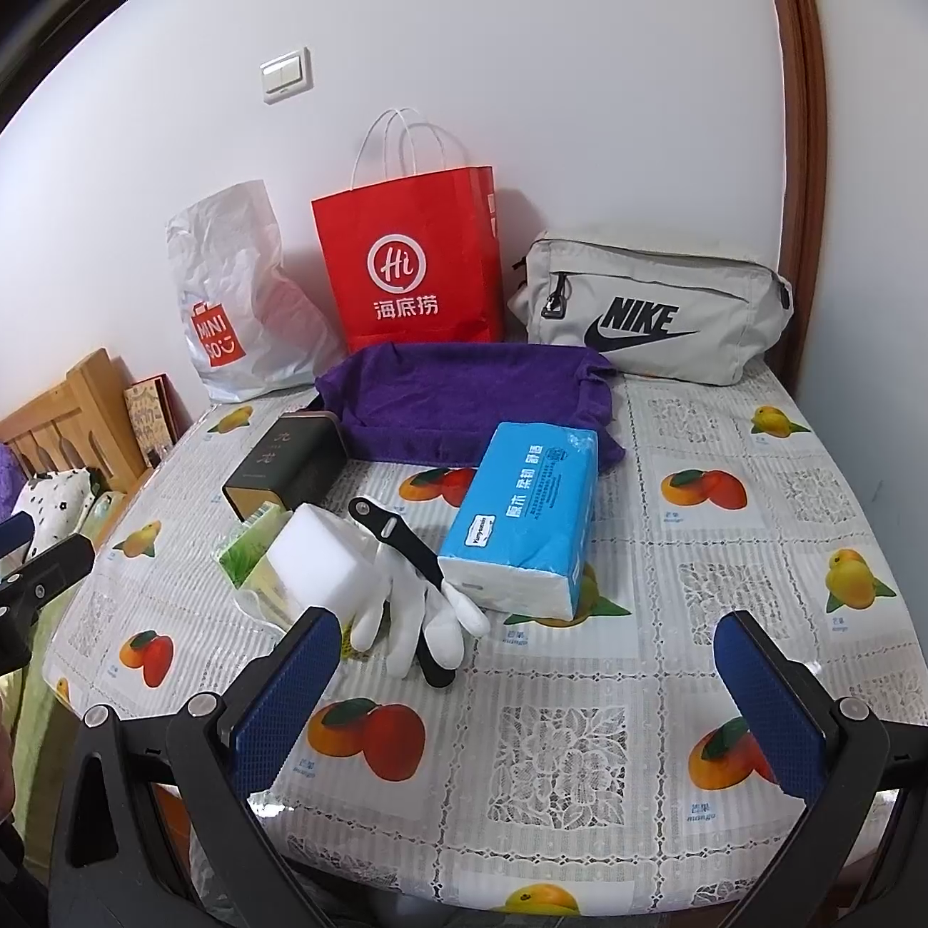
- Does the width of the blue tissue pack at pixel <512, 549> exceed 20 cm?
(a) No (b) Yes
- (a) No
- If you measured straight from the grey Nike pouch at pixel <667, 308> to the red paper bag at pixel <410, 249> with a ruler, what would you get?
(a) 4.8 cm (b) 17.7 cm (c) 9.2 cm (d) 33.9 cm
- (d) 33.9 cm
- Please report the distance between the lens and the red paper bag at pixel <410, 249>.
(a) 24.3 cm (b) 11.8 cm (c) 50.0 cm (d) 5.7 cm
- (c) 50.0 cm
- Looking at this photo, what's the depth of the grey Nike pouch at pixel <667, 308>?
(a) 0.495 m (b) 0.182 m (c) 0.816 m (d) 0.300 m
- (a) 0.495 m
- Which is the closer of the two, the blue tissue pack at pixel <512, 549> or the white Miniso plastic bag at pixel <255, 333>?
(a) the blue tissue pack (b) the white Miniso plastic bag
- (a) the blue tissue pack
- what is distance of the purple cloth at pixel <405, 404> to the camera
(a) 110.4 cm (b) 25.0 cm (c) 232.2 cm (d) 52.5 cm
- (d) 52.5 cm
